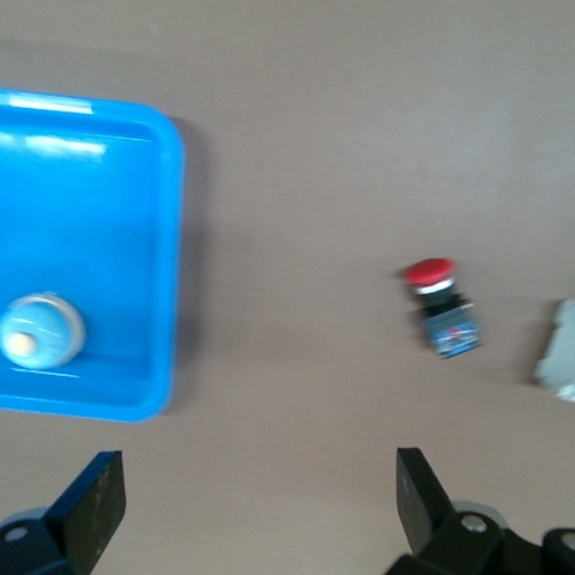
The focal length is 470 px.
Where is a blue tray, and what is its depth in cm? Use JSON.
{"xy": [38, 192], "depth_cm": 39.0}
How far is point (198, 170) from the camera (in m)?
0.385
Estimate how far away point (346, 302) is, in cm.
40.7
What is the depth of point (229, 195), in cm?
38.9
